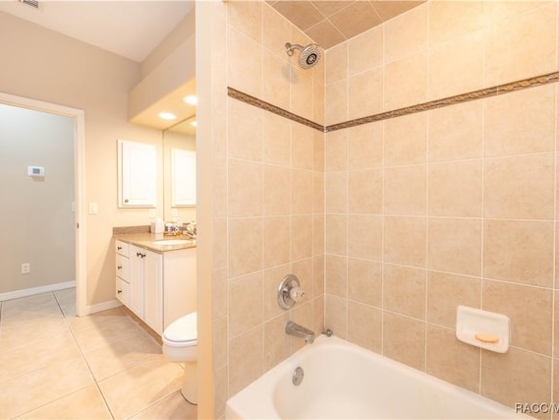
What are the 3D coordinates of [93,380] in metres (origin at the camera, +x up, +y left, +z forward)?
(-1.12, 1.23, 1.55)

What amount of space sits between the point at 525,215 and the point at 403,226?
0.45 metres

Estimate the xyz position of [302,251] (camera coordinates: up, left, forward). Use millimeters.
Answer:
(-244, -131, 1427)

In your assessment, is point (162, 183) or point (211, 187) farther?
point (162, 183)

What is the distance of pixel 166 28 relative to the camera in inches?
91.8

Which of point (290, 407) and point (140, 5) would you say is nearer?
point (290, 407)

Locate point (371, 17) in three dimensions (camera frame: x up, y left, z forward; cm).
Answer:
(104, -49, 131)

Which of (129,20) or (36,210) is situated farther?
(36,210)

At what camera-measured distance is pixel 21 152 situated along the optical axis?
2.90m

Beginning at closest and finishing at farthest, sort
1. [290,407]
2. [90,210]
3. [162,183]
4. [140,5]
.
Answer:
[290,407] → [140,5] → [90,210] → [162,183]

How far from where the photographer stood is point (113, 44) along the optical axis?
8.34 feet

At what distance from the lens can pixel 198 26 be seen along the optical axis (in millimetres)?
1011

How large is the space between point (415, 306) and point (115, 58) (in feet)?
12.1

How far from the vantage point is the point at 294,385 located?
1.26m

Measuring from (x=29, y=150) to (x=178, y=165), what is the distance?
1952mm

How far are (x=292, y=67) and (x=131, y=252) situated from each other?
215 cm

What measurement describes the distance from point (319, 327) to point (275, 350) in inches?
17.0

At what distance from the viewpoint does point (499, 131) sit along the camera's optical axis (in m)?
1.04

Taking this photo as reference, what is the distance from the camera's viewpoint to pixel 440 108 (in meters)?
1.18

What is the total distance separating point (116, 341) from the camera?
2.02 m

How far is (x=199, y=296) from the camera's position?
3.33ft

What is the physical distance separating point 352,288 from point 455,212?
0.69 m

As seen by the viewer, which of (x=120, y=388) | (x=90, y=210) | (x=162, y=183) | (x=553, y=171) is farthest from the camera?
(x=162, y=183)
